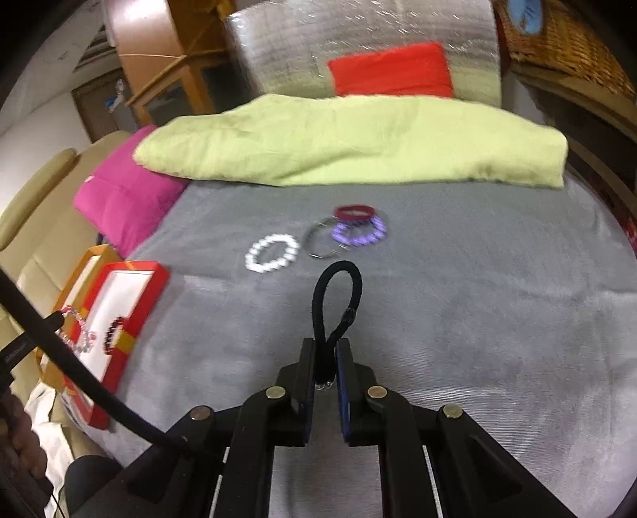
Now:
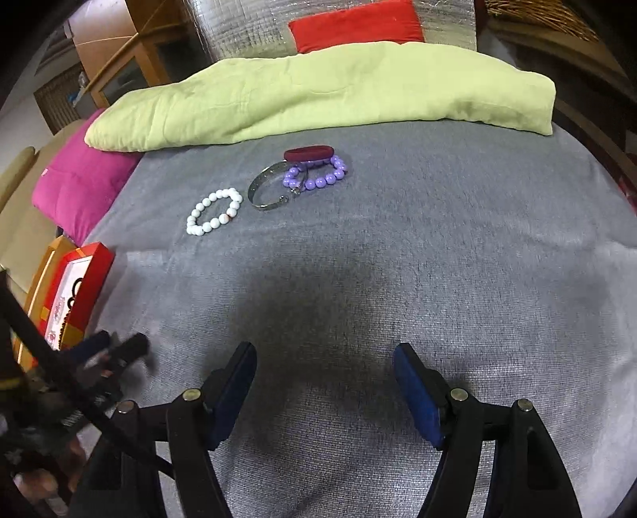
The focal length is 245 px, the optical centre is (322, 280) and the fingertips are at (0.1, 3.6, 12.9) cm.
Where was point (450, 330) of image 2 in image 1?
[453, 361]
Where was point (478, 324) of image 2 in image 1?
[474, 358]
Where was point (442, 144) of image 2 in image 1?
[462, 207]
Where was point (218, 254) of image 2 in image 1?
[279, 291]
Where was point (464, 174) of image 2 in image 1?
[478, 237]
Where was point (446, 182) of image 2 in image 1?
[462, 245]
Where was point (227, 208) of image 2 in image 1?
[284, 252]
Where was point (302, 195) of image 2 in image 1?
[349, 250]
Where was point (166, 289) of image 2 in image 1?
[229, 314]
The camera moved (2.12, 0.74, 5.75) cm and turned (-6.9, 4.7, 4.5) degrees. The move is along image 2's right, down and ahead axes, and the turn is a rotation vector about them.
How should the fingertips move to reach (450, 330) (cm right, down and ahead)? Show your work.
In image 1: (453, 361)
Lens distortion: too large to triangulate
Estimated depth ≈ 12.0 cm
Right of the camera ≈ 7.1 cm
Down from the camera ≈ 2.7 cm
Offset = (right, down, depth) - fingertips = (7.1, 2.7, 12.0) - (0.1, 3.6, 12.9) = (7.0, -0.9, -0.9) cm
Between the fingers? no
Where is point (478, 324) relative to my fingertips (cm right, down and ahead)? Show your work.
In image 1: (474, 358)
Lens distortion: too large to triangulate
Estimated depth ≈ 11.7 cm
Right of the camera ≈ 8.9 cm
Down from the camera ≈ 2.5 cm
Offset = (right, down, depth) - fingertips = (8.9, 2.5, 11.7) - (0.1, 3.6, 12.9) = (8.8, -1.1, -1.2) cm
Between the fingers? no
